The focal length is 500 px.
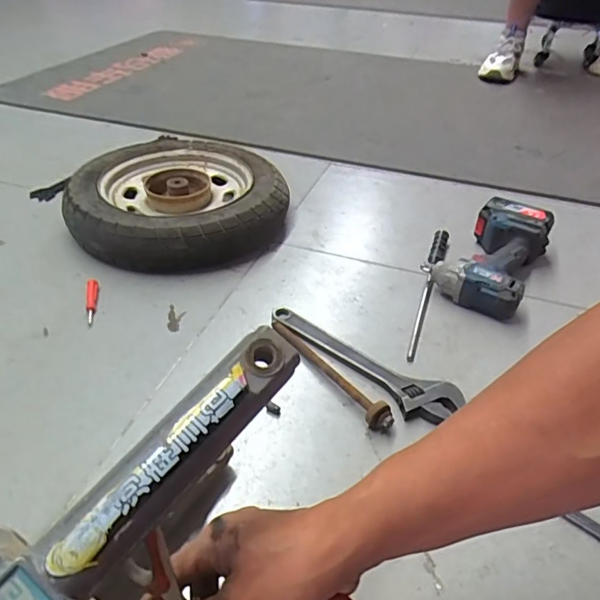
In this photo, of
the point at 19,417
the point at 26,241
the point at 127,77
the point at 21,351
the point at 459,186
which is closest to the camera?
the point at 19,417

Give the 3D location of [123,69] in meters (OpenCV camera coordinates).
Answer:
(-0.677, -0.883, 1.936)

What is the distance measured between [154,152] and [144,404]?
653 mm

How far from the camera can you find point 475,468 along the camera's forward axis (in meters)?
0.295

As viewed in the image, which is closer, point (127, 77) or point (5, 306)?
point (5, 306)

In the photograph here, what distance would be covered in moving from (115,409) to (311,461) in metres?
0.244

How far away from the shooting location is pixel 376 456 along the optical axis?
1.821ft

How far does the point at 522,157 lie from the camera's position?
1264mm

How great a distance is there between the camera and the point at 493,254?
31.60 inches

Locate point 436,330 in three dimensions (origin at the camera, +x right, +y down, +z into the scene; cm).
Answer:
(19.5, 4.4, 72.2)

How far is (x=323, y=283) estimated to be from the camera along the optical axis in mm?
808

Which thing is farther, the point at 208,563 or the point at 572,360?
the point at 208,563

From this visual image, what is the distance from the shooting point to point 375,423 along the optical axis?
0.576 metres

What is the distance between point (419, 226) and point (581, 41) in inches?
72.35

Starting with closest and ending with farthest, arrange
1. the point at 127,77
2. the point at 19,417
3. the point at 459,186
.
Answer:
1. the point at 19,417
2. the point at 459,186
3. the point at 127,77

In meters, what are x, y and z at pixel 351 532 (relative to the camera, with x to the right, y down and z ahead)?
(0.030, 0.138, 0.300)

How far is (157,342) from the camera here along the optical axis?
0.702 m

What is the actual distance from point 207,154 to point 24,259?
415 mm

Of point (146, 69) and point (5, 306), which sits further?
point (146, 69)

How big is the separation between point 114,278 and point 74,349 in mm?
166

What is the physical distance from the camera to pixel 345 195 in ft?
3.530

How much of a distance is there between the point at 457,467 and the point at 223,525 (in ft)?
0.523

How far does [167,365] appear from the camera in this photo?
665mm
